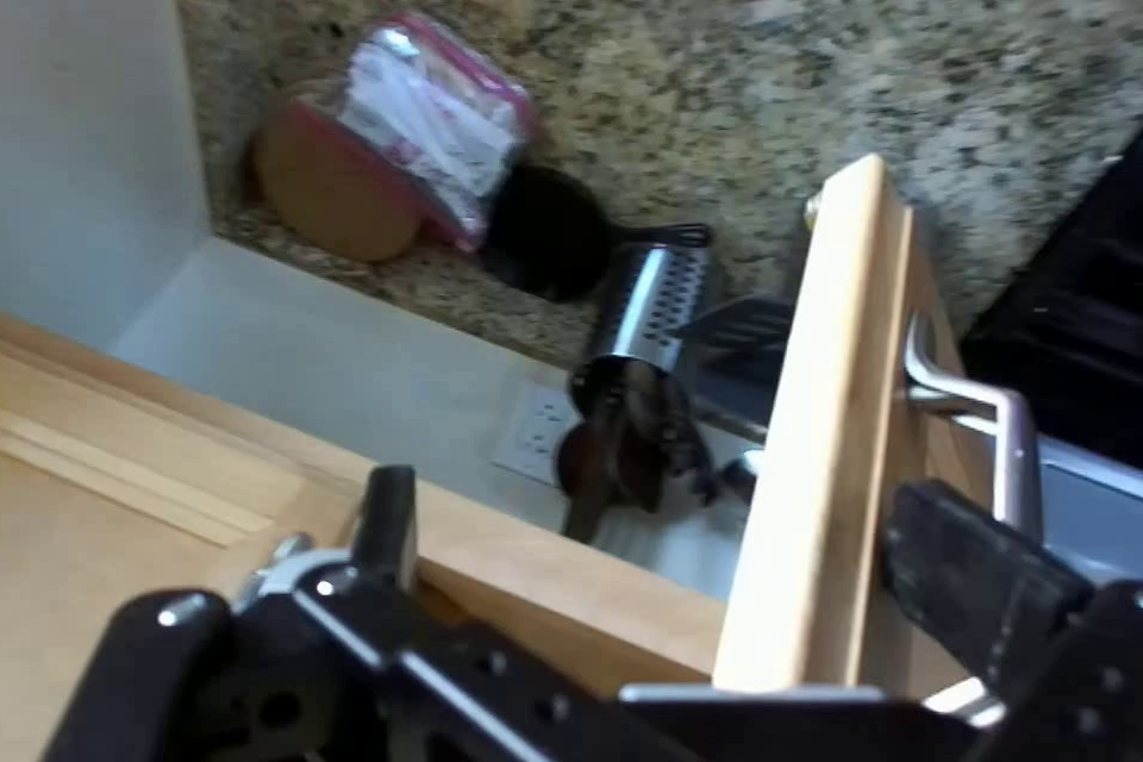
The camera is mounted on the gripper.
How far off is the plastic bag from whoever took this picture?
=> 77.6 cm
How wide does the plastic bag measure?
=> 16.8 cm
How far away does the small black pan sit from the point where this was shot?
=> 89.3 cm
